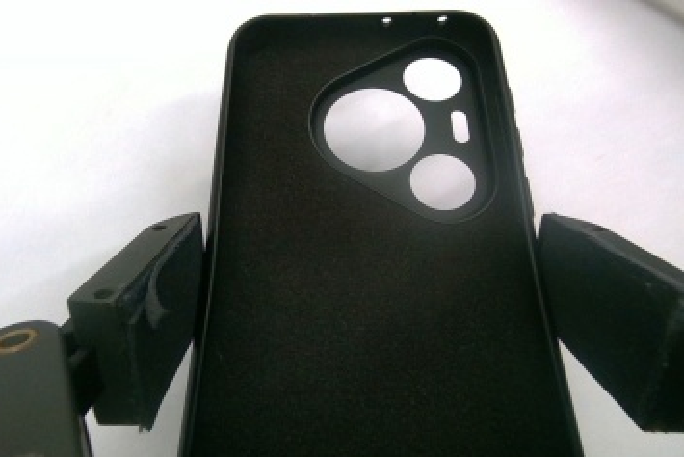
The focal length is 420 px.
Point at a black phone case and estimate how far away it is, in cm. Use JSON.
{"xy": [378, 357], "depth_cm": 8.2}
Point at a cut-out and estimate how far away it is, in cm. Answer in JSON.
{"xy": [374, 124], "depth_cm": 17.7}
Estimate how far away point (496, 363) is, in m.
0.08
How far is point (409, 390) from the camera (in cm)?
7.9
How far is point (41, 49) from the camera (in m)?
0.18
